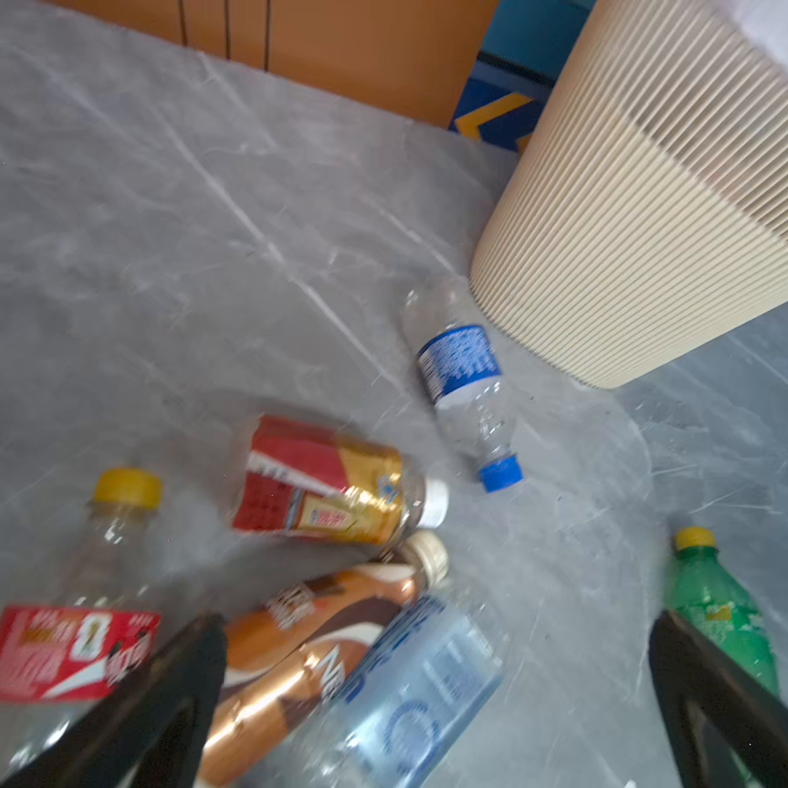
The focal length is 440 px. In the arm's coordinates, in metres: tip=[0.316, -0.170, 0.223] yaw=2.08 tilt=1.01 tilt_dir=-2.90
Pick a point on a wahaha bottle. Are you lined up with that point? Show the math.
Wahaha bottle: pixel (299, 644)
Where the gripper would land if lowered vertically: (318, 642)
Error right in the picture ~ -0.009 m
Error up in the picture ~ -0.001 m
Picture right, in the arm's axes = (cos(yaw), sin(yaw)) = (cos(2.08), sin(2.08)) = (-0.487, 0.873)
Picture up, in the arm's axes = (-sin(yaw), cos(yaw)) = (-0.873, -0.487)
Move = error right * picture right + error up * picture up = -0.009 * (-0.487, 0.873) + (-0.001) * (-0.873, -0.487) = (0.005, -0.007) m
Target = tip + move = (0.316, -0.170) + (0.005, -0.007) = (0.321, -0.177) m
Distance to move = sqrt(0.005**2 + (-0.007)**2) = 0.009 m
Lined up (within 0.02 m)? 0.009 < 0.02, so yes
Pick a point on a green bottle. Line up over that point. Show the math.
Green bottle: pixel (711, 600)
Where the gripper would land if lowered vertically: (318, 642)
Error right in the picture ~ 0.289 m
Error up in the picture ~ 0.022 m
Picture right, in the arm's axes = (cos(yaw), sin(yaw)) = (cos(2.08), sin(2.08)) = (-0.487, 0.873)
Picture up, in the arm's axes = (-sin(yaw), cos(yaw)) = (-0.873, -0.487)
Move = error right * picture right + error up * picture up = 0.289 * (-0.487, 0.873) + 0.022 * (-0.873, -0.487) = (-0.160, 0.242) m
Target = tip + move = (0.316, -0.170) + (-0.160, 0.242) = (0.156, 0.072) m
Distance to move = sqrt((-0.160)**2 + 0.242**2) = 0.290 m
Already lined up (within 0.02 m)? 0.290 >= 0.02, so no
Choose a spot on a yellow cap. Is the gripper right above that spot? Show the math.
Yellow cap: pixel (129, 485)
Where the gripper would land if lowered vertically: (318, 642)
Error right in the picture ~ -0.101 m
Error up in the picture ~ 0.068 m
Picture right, in the arm's axes = (cos(yaw), sin(yaw)) = (cos(2.08), sin(2.08)) = (-0.487, 0.873)
Picture up, in the arm's axes = (-sin(yaw), cos(yaw)) = (-0.873, -0.487)
Move = error right * picture right + error up * picture up = -0.101 * (-0.487, 0.873) + 0.068 * (-0.873, -0.487) = (-0.010, -0.121) m
Target = tip + move = (0.316, -0.170) + (-0.010, -0.121) = (0.306, -0.291) m
Distance to move = sqrt((-0.010)**2 + (-0.121)**2) = 0.121 m
Lined up (within 0.02 m)? 0.121 >= 0.02, so no
